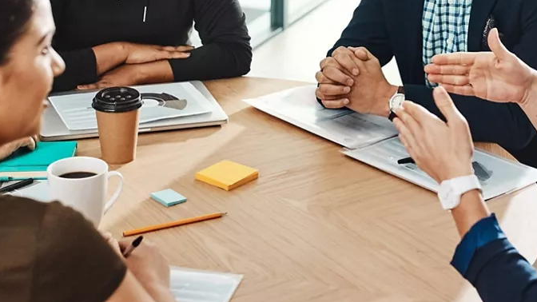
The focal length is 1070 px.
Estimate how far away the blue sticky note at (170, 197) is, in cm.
176.6
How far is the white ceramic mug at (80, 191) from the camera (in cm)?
159.9
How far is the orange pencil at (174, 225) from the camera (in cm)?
167.6
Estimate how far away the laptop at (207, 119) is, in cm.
213.1
